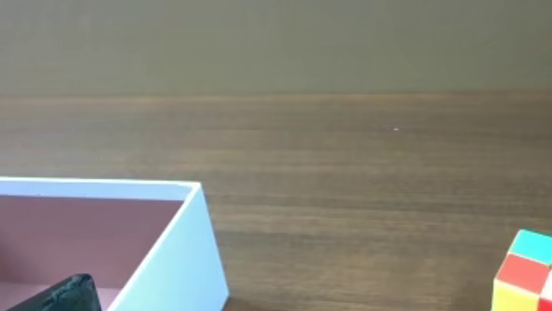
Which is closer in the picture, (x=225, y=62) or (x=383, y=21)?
(x=383, y=21)

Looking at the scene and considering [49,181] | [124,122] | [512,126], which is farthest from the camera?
[124,122]

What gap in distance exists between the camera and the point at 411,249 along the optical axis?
380mm

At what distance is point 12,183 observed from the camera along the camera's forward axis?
36.3 cm

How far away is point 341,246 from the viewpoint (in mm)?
397

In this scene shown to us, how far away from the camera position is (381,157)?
49.6cm

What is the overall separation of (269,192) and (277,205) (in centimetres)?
2.3

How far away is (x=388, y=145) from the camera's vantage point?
1.680 feet

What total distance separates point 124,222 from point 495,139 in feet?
1.120

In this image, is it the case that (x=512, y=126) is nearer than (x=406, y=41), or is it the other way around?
(x=512, y=126)

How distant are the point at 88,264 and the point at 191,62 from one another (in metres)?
0.355

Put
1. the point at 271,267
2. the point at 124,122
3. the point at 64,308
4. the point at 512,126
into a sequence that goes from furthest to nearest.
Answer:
the point at 124,122
the point at 512,126
the point at 271,267
the point at 64,308

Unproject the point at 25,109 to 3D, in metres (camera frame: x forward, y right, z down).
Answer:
(0.732, -0.314, -0.060)

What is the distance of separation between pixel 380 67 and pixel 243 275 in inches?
12.84

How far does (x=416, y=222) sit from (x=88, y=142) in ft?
1.256

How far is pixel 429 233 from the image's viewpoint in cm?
39.2

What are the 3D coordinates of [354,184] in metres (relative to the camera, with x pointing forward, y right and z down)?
(0.463, 0.069, 0.026)

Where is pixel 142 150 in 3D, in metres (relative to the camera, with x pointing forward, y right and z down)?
(0.581, -0.135, -0.006)

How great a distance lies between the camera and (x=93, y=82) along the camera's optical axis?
73.9 centimetres

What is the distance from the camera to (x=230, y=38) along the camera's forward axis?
64.8 centimetres

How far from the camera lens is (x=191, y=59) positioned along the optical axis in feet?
2.228

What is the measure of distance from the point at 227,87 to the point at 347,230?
0.332 meters
